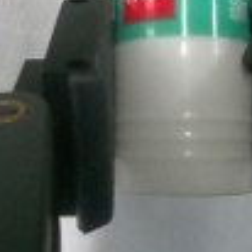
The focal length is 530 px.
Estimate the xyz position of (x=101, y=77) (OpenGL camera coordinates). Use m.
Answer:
(-0.003, 0.007, -0.074)

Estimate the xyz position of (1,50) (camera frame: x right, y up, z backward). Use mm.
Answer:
(-50, 31, -214)

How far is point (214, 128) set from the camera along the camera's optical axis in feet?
0.269

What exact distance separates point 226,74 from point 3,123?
3.5 centimetres

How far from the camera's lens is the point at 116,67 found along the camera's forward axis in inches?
3.44

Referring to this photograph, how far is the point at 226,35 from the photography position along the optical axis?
0.268 ft

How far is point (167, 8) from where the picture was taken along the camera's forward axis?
0.080m

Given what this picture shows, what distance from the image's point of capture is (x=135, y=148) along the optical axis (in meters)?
0.084

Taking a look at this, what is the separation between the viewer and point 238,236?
0.759ft

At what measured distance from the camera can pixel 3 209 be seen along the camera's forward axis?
5.6cm

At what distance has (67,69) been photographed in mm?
74

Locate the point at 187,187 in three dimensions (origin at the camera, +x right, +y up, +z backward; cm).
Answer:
(1.0, -0.9, -8.3)

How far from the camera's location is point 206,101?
0.081m

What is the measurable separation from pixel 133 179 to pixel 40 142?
0.023 m

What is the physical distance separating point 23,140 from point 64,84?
0.036ft
